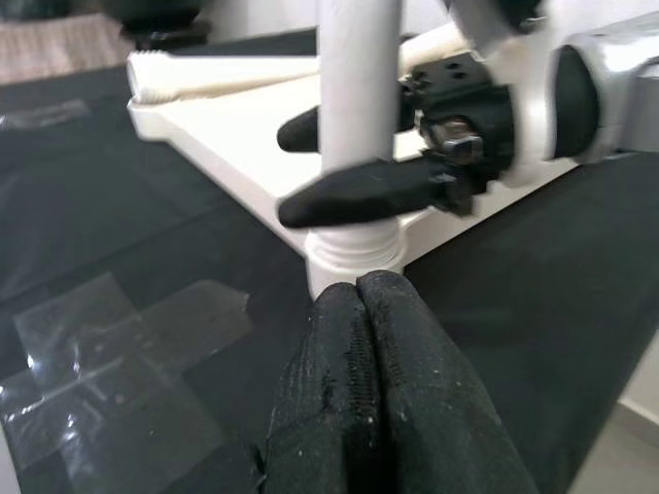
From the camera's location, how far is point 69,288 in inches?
9.08

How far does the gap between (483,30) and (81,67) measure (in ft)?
4.12

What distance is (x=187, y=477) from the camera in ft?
0.48

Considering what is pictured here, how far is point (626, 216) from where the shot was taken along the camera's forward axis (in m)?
0.28

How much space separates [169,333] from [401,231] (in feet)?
0.40

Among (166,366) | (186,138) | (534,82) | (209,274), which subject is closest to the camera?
(534,82)

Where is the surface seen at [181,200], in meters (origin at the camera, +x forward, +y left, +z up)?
(0.303, 0.109, 0.033)

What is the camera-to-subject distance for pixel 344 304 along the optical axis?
78mm

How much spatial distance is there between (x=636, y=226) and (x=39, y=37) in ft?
4.14

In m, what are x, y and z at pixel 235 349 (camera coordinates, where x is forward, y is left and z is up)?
(0.193, 0.045, -0.048)

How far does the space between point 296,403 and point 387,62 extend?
11.8 centimetres

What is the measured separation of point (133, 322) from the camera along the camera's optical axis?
0.21m

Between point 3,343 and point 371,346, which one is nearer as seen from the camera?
point 371,346

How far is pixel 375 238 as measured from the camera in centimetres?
16.9

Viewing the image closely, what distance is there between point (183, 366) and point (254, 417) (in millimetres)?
43

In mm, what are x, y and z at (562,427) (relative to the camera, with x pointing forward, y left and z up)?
(163, -91, -72)

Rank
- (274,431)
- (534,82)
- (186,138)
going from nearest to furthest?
1. (274,431)
2. (534,82)
3. (186,138)

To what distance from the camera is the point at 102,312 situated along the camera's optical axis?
21.5 cm

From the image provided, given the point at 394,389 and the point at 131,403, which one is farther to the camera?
the point at 131,403

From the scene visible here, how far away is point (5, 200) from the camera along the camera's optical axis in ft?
1.02

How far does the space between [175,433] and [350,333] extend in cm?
12.6

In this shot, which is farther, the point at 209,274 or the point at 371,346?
the point at 209,274

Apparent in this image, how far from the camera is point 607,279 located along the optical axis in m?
0.23
